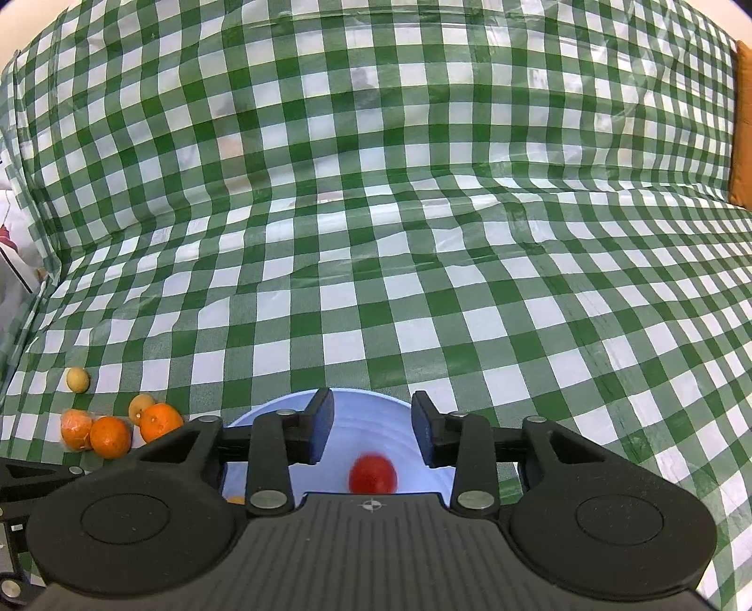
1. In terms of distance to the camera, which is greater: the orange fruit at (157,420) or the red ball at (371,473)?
The orange fruit
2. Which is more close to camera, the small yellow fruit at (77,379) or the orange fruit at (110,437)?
The orange fruit
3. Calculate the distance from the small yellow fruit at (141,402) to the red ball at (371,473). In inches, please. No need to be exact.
8 in
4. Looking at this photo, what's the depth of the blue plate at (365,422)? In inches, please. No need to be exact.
9 in
